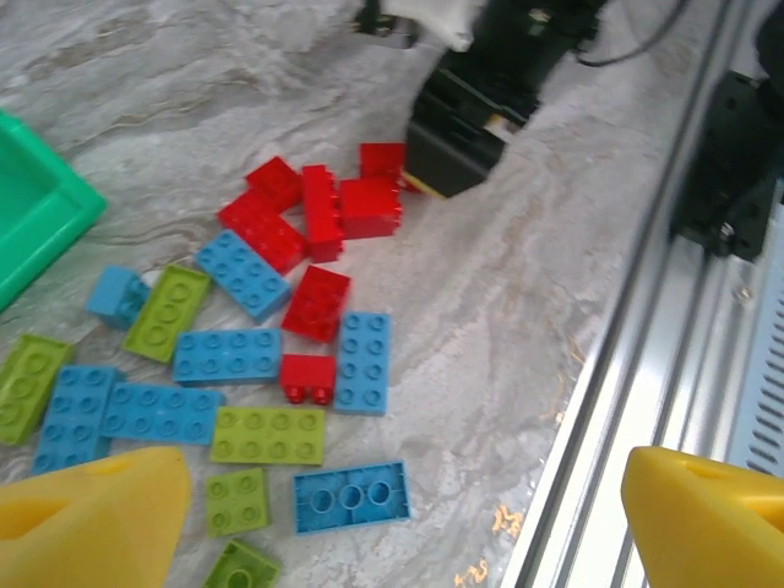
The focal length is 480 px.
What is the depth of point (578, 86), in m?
0.44
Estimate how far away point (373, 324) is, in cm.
31.0
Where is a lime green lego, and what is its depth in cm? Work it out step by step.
Location: (251, 435)
Opposite edges: (214, 434), (324, 436)
Apparent size = sqrt((324 - 214)**2 + (436 - 434)**2) = 110 px
Physical size ~ 6.4 cm
Distance = focal length * physical size / apparent size = 480 * 6.4 / 110 = 27.9 cm
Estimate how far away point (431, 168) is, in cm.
30.3
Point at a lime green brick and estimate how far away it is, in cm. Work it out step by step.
Location: (169, 309)
Opposite edges: (144, 356), (192, 269)
Apparent size = sqrt((192 - 144)**2 + (356 - 269)**2) = 99 px
Physical size ~ 6.5 cm
Distance = focal length * physical size / apparent size = 480 * 6.5 / 99 = 31.5 cm
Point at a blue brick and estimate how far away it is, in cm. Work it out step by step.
Location: (369, 495)
Opposite edges: (295, 505), (406, 490)
Apparent size = sqrt((406 - 295)**2 + (505 - 490)**2) = 112 px
Physical size ~ 6.2 cm
Distance = focal length * physical size / apparent size = 480 * 6.2 / 112 = 26.6 cm
